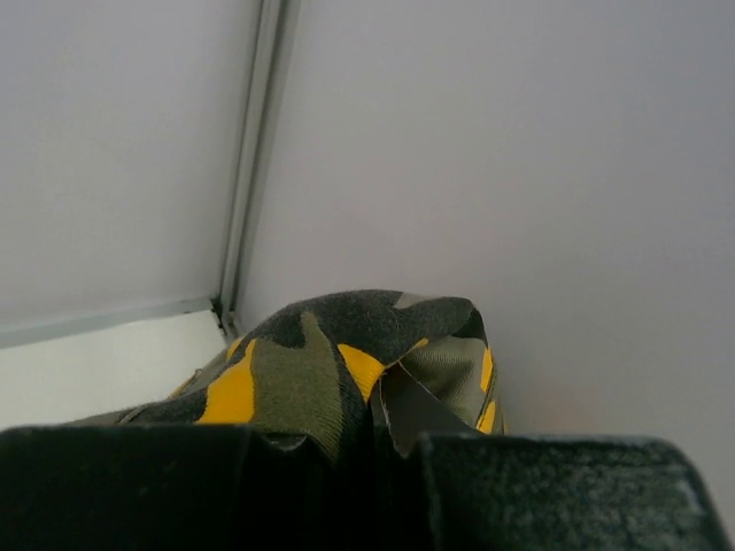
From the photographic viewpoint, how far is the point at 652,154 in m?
0.188

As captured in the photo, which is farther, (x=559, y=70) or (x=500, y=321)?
(x=500, y=321)

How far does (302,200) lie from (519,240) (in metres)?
0.252

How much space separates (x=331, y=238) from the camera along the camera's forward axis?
16.29 inches

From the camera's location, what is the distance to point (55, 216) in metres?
0.449

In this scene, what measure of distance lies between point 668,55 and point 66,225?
0.518 meters

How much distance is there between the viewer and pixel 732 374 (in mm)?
177

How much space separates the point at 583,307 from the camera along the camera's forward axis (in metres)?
0.224

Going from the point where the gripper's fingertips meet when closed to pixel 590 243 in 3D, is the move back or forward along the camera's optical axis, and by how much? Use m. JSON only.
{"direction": "forward", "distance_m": 0.067}

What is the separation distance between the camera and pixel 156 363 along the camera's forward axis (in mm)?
523

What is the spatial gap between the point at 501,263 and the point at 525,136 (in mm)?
71

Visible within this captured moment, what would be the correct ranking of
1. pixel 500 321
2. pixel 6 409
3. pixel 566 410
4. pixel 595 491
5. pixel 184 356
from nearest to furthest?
pixel 595 491 → pixel 566 410 → pixel 500 321 → pixel 6 409 → pixel 184 356

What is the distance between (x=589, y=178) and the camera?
211mm

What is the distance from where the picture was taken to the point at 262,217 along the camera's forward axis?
532 mm

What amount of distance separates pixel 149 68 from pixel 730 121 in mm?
428

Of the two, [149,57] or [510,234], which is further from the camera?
[149,57]

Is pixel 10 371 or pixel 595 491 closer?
pixel 595 491

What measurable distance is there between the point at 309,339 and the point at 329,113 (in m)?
0.335

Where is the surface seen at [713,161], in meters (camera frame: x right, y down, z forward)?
(0.133, -0.045, 0.171)

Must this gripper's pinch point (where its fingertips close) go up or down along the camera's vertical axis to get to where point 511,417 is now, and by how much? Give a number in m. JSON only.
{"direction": "down", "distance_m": 0.064}

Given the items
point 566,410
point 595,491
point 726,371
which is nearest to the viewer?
point 595,491

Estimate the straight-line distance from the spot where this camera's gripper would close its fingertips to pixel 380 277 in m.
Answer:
0.214

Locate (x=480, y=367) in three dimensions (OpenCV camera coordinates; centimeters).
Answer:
(3.4, 2.7, 13.6)

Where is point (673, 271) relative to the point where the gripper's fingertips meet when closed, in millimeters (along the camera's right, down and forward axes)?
(133, -23, 39)

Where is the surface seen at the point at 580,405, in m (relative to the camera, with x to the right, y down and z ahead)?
(0.112, 0.066, 0.234)

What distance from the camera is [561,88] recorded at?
0.215m

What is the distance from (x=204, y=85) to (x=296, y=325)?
42.5 cm
